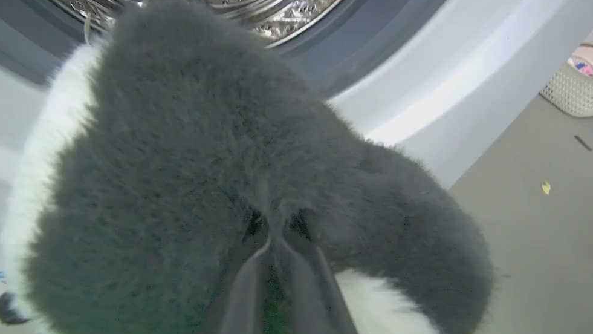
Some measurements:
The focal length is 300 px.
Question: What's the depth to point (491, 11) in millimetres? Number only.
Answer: 227

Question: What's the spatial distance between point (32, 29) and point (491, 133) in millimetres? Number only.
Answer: 398

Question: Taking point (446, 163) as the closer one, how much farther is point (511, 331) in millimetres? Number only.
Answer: 150

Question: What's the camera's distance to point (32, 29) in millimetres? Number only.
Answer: 164

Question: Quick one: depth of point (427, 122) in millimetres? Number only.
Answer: 279

